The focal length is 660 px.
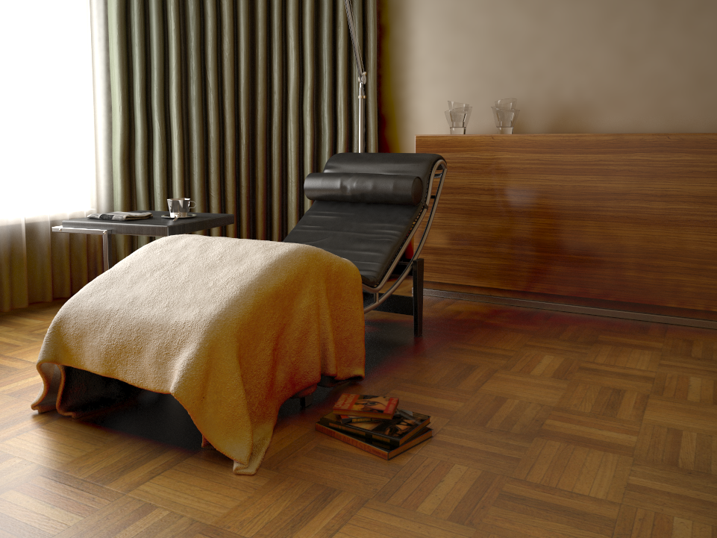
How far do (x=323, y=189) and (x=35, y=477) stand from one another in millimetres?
1721

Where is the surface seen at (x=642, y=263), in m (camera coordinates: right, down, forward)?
(1.35, -0.03, 3.14)

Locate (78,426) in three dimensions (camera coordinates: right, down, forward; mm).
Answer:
(-825, 461, 2001)

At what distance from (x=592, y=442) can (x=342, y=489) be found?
2.43 feet

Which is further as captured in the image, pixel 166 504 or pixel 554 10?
pixel 554 10

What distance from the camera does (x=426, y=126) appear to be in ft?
13.2

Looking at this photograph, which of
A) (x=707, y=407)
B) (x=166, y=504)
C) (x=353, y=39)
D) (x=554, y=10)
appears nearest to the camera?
(x=166, y=504)

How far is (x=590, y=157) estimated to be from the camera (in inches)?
125

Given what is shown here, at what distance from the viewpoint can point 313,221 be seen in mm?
3024

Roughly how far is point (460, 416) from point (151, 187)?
2376 millimetres

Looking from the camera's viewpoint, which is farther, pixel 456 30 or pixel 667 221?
pixel 456 30

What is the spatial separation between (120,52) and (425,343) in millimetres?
2237

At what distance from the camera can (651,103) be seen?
3.39m

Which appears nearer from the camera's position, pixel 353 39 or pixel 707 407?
pixel 707 407

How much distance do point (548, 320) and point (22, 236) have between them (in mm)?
2572

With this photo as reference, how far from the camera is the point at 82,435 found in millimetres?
1941

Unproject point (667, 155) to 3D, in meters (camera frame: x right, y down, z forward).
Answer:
(1.43, -0.53, 3.01)

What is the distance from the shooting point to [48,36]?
3229 mm

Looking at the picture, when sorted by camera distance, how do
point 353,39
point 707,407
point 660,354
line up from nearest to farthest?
point 707,407
point 660,354
point 353,39

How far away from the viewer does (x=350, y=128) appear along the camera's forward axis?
156 inches

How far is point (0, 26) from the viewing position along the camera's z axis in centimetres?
299

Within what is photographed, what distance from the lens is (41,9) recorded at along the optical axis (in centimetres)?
317

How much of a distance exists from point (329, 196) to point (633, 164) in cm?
145
